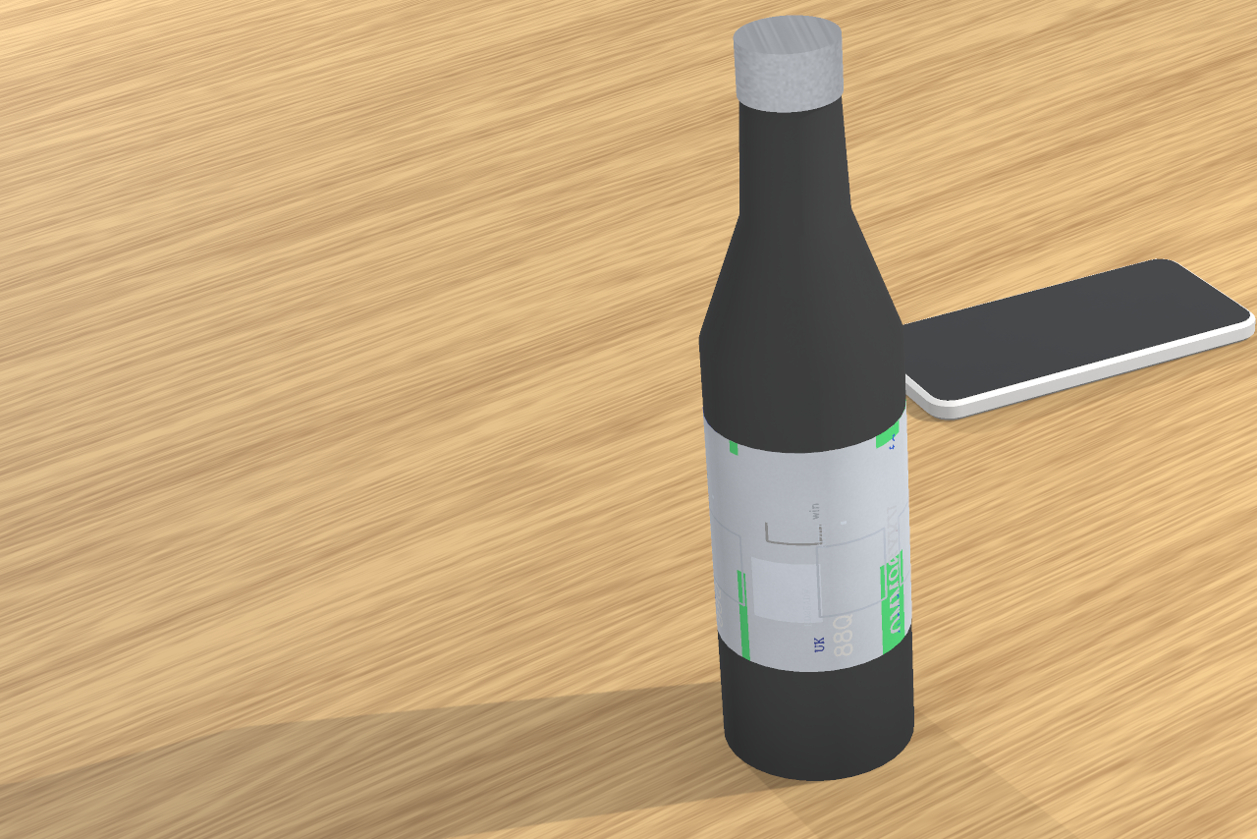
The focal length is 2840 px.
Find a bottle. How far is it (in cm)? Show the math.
Pixel: (805, 435)
Opposite edges: (781, 15), (828, 779)
Apparent size = sqrt((828 - 781)^2 + (779 - 15)^2) = 765 px
Real size: about 23.5 cm
Distance = focal length * real size / apparent size = 2840 * 23.5 / 765 = 87.2 cm
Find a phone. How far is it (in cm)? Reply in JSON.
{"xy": [1065, 337], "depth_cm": 109.9}
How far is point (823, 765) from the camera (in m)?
0.866
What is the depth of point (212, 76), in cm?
143.4
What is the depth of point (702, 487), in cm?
103.2
